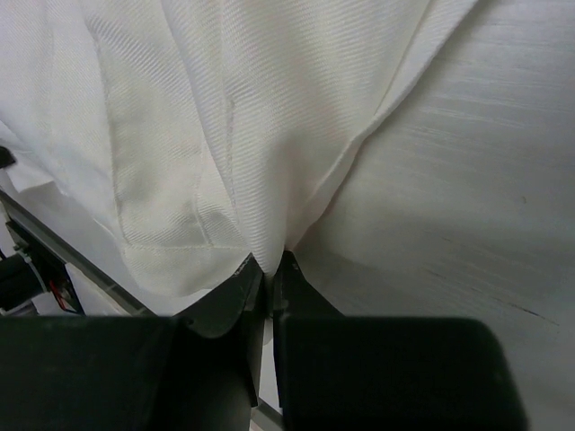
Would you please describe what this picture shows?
A black gripper is pinching a piece of white, stitched fabric over a pale, smooth surface, with some dark items beyond the edge at the lower left.
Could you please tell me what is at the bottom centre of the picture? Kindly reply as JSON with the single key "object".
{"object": "black gripper jaws"}
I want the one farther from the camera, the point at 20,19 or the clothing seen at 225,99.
the point at 20,19
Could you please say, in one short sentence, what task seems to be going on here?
The gripper seems to be handling a white cloth or garment, perhaps to fold or move it.
